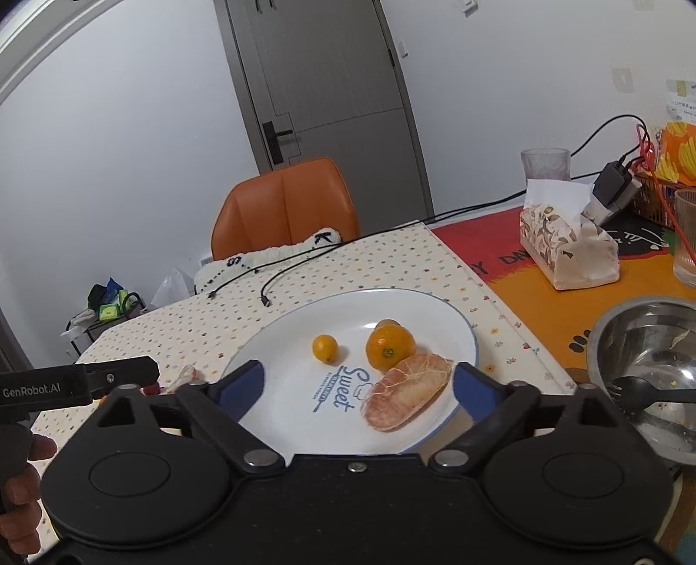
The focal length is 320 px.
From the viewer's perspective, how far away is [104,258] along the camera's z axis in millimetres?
1593

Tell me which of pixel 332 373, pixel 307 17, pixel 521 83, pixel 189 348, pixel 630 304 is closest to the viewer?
pixel 630 304

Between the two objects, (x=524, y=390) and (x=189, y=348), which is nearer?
(x=524, y=390)

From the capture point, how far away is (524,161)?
1.311 ft

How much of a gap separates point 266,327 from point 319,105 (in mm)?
1573

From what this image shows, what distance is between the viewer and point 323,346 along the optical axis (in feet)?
0.942

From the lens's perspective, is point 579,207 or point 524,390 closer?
point 524,390

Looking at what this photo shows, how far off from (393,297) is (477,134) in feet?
3.483

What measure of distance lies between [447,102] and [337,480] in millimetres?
1469

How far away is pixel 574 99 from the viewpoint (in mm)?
558

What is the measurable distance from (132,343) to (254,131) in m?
1.410

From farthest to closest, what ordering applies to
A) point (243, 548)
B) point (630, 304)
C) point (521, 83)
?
point (521, 83) → point (630, 304) → point (243, 548)

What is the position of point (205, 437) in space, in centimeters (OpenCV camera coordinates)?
(-3.6, 3.5, 6.4)

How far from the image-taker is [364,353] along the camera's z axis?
0.293m

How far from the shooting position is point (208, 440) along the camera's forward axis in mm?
63

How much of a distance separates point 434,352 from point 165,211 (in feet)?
6.026

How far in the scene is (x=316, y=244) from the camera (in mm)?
820

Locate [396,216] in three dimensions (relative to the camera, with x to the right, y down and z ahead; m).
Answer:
(0.221, -0.408, 1.843)

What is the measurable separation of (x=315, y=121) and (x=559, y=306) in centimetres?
161.2

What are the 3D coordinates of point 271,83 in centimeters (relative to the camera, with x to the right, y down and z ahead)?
(-45.2, -107.1, 142.4)

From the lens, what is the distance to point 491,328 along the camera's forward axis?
0.903 feet

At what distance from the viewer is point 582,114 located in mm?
557

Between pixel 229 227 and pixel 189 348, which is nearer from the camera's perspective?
pixel 189 348
